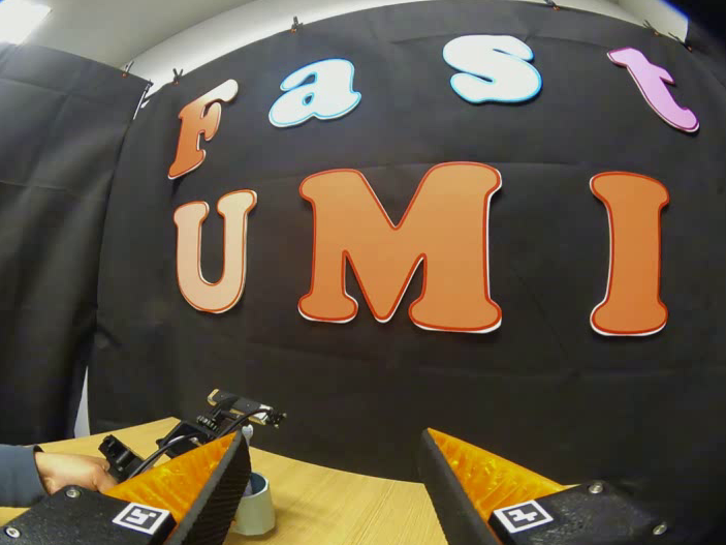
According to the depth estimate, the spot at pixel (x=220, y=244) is 64 cm from the camera.
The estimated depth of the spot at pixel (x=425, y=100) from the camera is 49 cm.
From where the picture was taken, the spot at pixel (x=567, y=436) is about 38 cm away.
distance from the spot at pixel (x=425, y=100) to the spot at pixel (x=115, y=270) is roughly 85 cm
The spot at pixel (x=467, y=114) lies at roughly 47 cm from the camera.
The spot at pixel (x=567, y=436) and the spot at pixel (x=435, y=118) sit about 62 cm from each other.
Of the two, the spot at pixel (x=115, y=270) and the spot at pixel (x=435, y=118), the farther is the spot at pixel (x=115, y=270).
